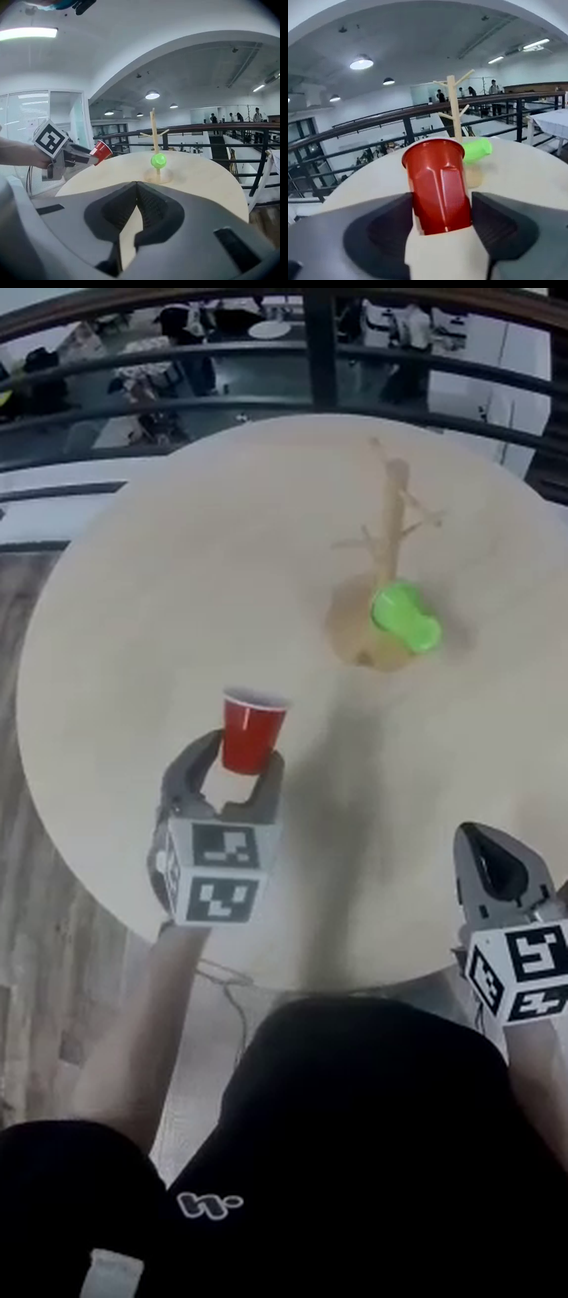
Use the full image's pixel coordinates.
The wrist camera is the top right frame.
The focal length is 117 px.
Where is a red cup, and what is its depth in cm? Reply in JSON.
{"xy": [438, 184], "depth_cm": 9.2}
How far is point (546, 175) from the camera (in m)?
0.317
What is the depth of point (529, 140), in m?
1.055
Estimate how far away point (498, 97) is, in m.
1.106
